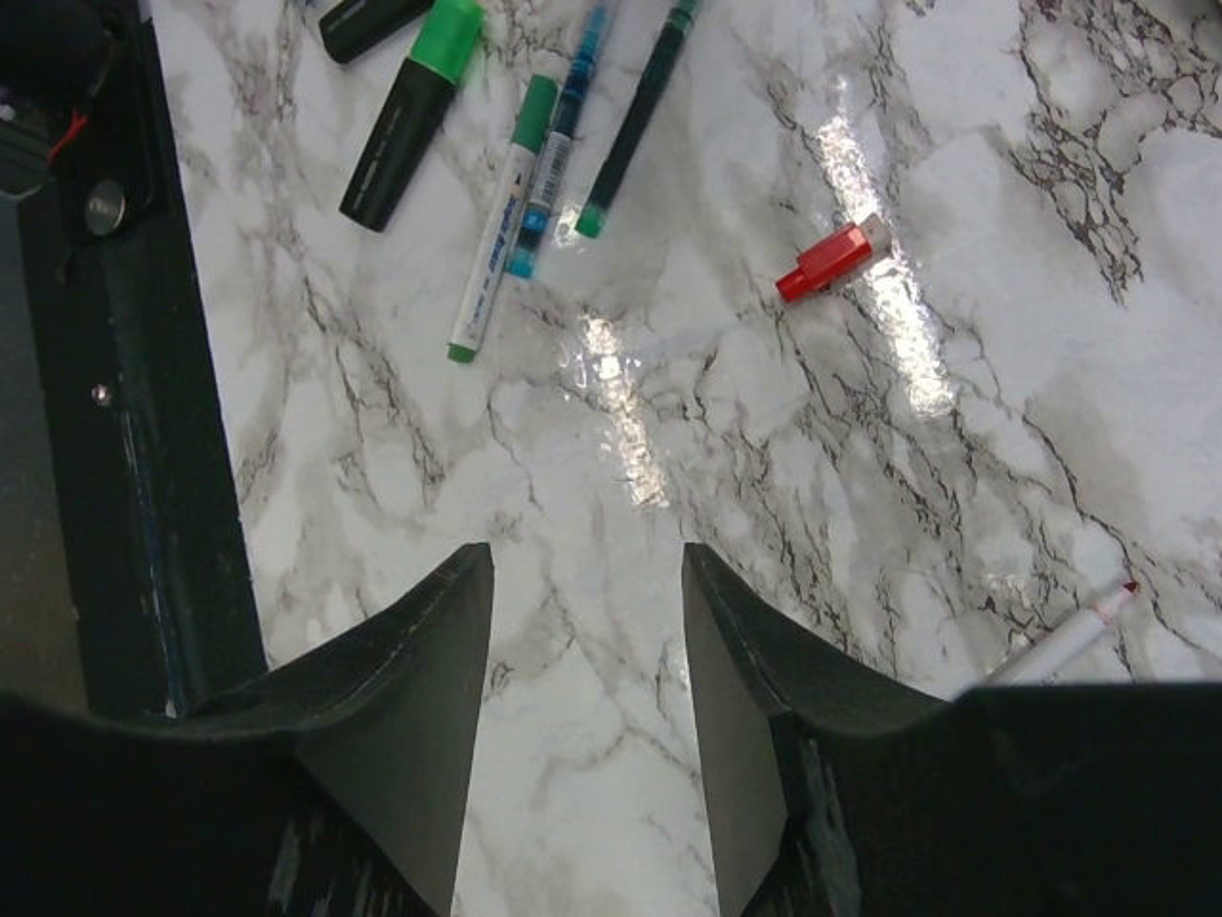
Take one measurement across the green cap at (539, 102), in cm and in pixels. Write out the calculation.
Real span ≈ 2.9 cm
Edge pixels: (525, 145), (547, 78)
Span in the image = √((547 − 525)² + (145 − 78)²) = 71 px
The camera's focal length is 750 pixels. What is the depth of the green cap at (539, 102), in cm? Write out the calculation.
Distance = focal length × real span ÷ span in the image = 750 × 2.9 ÷ 71 = 30.6 cm
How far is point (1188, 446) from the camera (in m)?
0.229
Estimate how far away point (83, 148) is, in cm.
40.8
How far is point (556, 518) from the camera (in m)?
0.303
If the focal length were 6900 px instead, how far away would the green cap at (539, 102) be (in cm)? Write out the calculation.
Distance = focal length × real span ÷ span in the image = 6900 × 2.9 ÷ 71 = 281.8 cm
